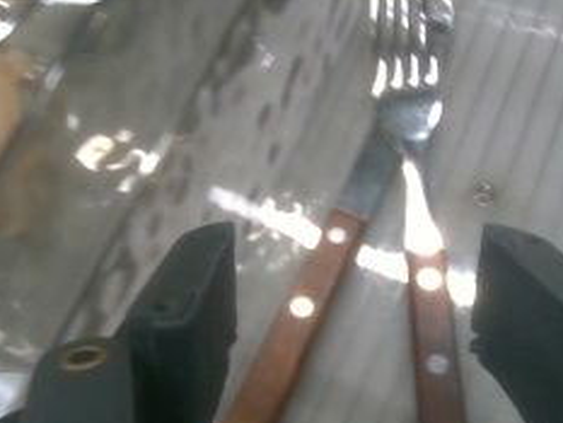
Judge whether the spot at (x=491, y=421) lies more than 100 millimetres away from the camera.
Yes
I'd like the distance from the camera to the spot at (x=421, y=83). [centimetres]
~20.8 centimetres
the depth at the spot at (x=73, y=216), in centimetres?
~17.3 centimetres
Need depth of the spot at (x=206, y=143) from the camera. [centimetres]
~14.9 centimetres
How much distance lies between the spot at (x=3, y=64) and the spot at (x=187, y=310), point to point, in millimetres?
~212 millimetres
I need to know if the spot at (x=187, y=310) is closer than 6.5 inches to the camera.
Yes
